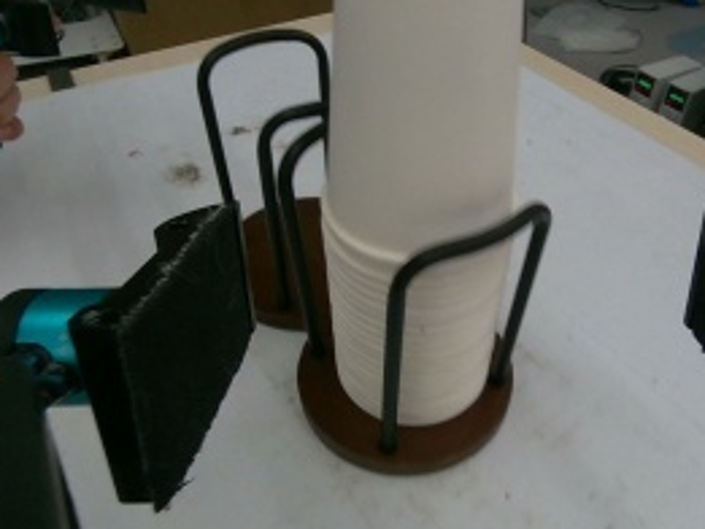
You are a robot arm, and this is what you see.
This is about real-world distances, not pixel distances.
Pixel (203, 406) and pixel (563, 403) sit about 24 centimetres from each other.
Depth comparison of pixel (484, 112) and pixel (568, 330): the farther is pixel (568, 330).
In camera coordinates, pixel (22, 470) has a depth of 6 centimetres.
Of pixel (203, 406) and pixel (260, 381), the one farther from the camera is pixel (260, 381).
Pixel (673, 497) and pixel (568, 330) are 10 centimetres apart.
